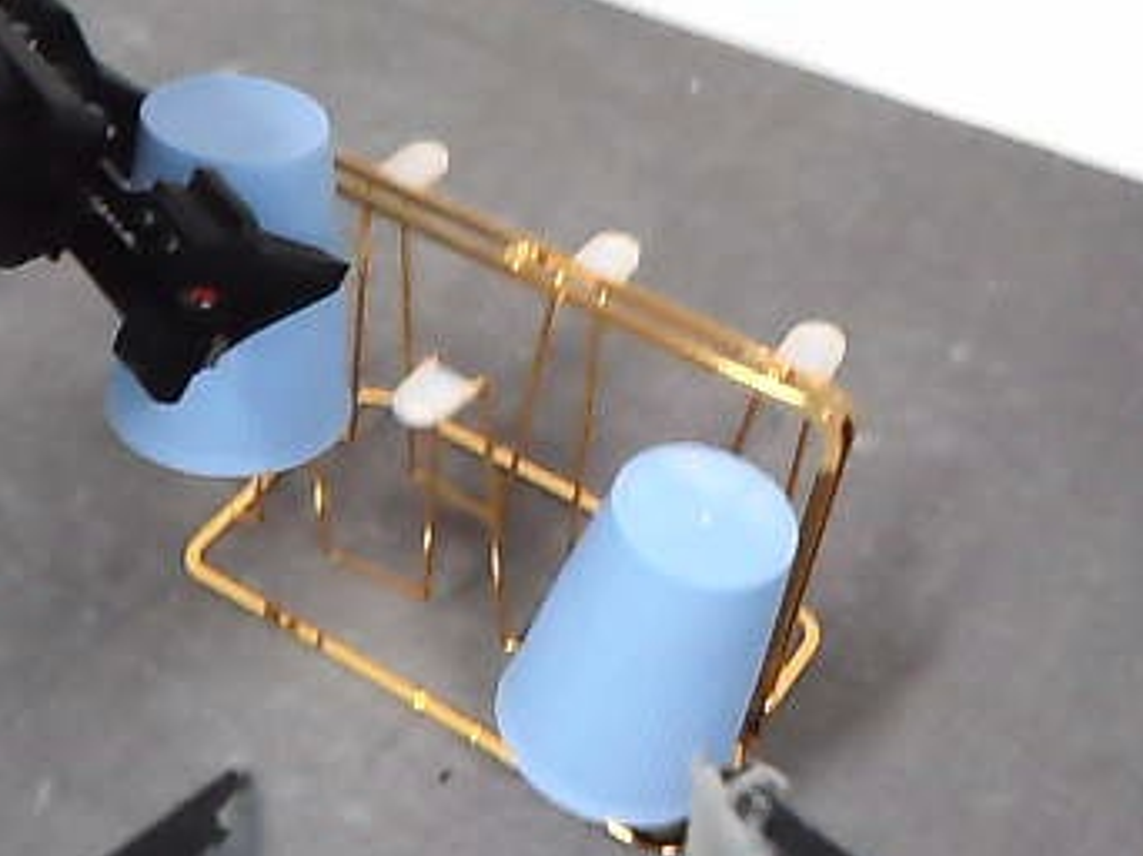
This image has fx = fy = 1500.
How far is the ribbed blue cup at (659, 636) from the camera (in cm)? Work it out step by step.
Real size ≈ 6.7 cm
Opposite edges: (556, 582), (754, 687)
Size in the image = √((754 − 556)² + (687 − 582)²) = 224 px
Distance from the camera = focal length × real size / size in the image = 1500 × 6.7 / 224 = 44.9 cm
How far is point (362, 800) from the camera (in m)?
0.53
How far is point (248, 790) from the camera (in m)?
0.13
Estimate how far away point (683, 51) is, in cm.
86.6
